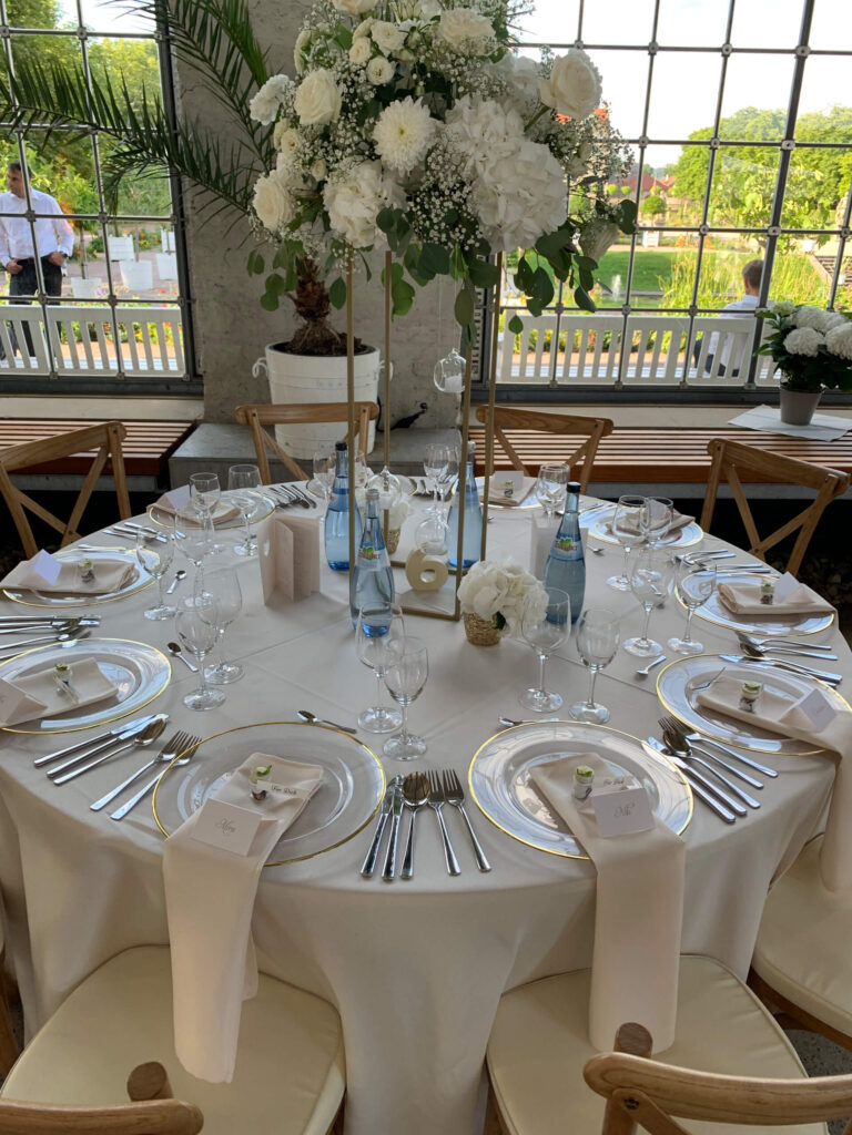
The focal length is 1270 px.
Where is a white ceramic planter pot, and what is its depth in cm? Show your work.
Position in the image: (316, 389)
Opposite edges: (271, 400), (377, 374)
Size in the image = √((377 − 271)² + (400 − 374)²) = 109 px
Actual size ≈ 37.0 cm
Depth = focal length × actual size ÷ size in the image = 1270 × 37.0 ÷ 109 = 431.1 cm
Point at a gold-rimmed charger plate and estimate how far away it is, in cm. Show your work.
Position in the image: (292, 744)
Opposite edges: (160, 777), (383, 789)
Size in the image = √((383 − 160)² + (789 − 777)²) = 223 px
Actual size ≈ 33.1 cm
Depth = focal length × actual size ÷ size in the image = 1270 × 33.1 ÷ 223 = 188.5 cm
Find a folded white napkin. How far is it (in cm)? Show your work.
Position in the image: (224, 913)
Opposite edges: (188, 1071), (261, 753)
Size in the image = √((261 − 188)² + (1071 − 753)²) = 326 px
Actual size ≈ 44.0 cm
Depth = focal length × actual size ÷ size in the image = 1270 × 44.0 ÷ 326 = 171.4 cm
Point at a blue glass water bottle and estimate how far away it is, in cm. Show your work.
Position in the image: (568, 554)
Opposite edges: (569, 481), (571, 621)
Size in the image = √((571 − 569)² + (621 − 481)²) = 140 px
Actual size ≈ 26.0 cm
Depth = focal length × actual size ÷ size in the image = 1270 × 26.0 ÷ 140 = 235.9 cm
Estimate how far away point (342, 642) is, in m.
2.30
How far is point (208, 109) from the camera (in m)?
4.35
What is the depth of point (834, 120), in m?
4.97
